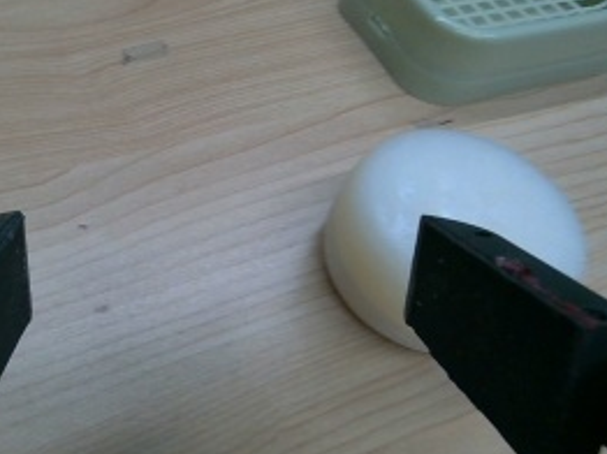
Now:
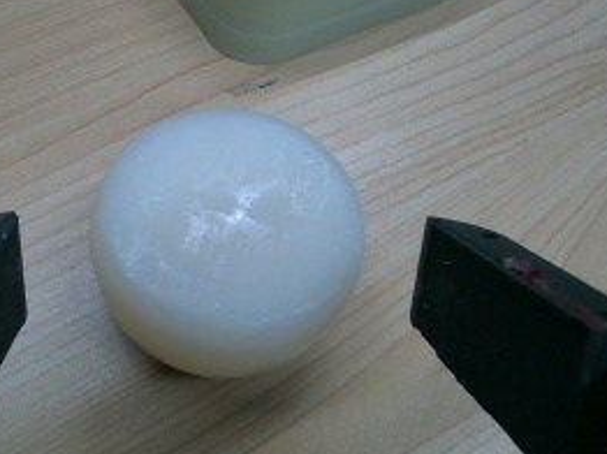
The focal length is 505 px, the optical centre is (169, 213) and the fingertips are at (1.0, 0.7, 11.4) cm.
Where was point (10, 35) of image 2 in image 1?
[220, 49]
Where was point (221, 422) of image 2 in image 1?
[427, 391]
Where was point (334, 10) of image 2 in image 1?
[514, 66]
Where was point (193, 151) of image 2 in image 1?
[437, 159]
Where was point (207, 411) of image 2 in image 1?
[414, 380]
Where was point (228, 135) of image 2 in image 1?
[464, 151]
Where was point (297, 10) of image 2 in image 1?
[484, 62]
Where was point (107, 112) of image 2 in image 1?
[310, 124]
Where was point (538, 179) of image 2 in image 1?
out of view
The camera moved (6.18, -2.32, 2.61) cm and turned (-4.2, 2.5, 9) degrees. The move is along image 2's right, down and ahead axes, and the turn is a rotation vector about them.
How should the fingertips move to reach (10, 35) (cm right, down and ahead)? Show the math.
In image 1: (220, 49)
Lens distortion: small
Without the rotation = (220, 49) rotated by (4.2, -2.5, -9) degrees = (169, 3)
Parallax in x = 169 − 10 = 159 px
Pixels from centre = 169 − 169 = 0 px
Depth = (focal length × move right − pixels from centre × move ahead) ÷ parallax = (505 × 6.18 − 0 × 2.61) ÷ 159 = (3120.9 − 0) ÷ 159 = 3120.9 ÷ 159 = 19.6 cm
Right of the camera = (x − centre x) × depth ÷ focal length = (10 − 169) × 19.6 ÷ 505 = -6.2 cm
Down from the camera = (y − centre y) × depth ÷ focal length = (35 − 213) × 19.6 ÷ 505 = -6.9 cm
Offset = (right, down, depth) − fingertips = (-6.2, -6.9, 19.6) − (1.0, 0.7, 11.4) = (-7.2, -7.6, 8.2) cm
If I closed now, would that point be between the fingertips? no
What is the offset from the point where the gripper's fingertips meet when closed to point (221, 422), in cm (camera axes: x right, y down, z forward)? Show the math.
In image 1: (427, 391)
Lens distortion: small
Without the rotation = (427, 391) rotated by (4.2, -2.5, -9) degrees = (416, 308)
Parallax in x = 416 − 221 = 195 px
Pixels from centre = 416 − 169 = 247 px
Depth = (focal length × move right − pixels from centre × move ahead) ÷ parallax = (505 × 6.18 − 247 × 2.61) ÷ 195 = (3120.9 − 644.67) ÷ 195 = 2476.23 ÷ 195 = 12.7 cm
Right of the camera = (x − centre x) × depth ÷ focal length = (221 − 169) × 12.7 ÷ 505 = 1.3 cm
Down from the camera = (y − centre y) × depth ÷ focal length = (422 − 213) × 12.7 ÷ 505 = 5.3 cm
Offset = (right, down, depth) − fingertips = (1.3, 5.3, 12.7) − (1.0, 0.7, 11.4) = (0.3, 4.6, 1.3) cm
If I closed now, would that point be between the fingertips? no
